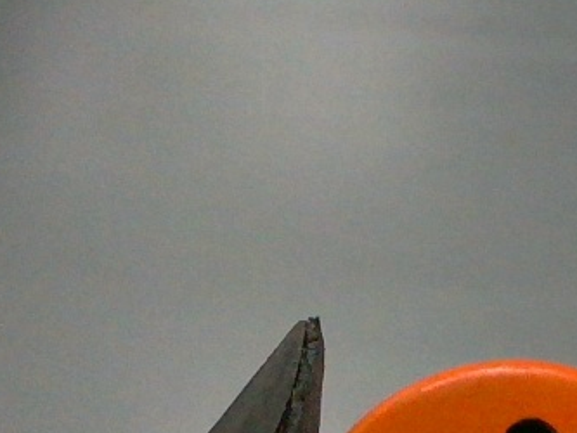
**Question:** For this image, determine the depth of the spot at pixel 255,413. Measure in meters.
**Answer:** 0.084 m

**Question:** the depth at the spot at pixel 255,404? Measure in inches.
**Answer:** 3.4 in

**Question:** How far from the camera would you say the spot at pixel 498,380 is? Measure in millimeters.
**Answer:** 66 mm

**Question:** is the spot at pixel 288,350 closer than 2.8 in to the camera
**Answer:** No

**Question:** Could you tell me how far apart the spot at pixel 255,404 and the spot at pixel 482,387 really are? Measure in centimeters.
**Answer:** 3.0 cm

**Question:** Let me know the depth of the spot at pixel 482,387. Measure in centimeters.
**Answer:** 6.6 cm

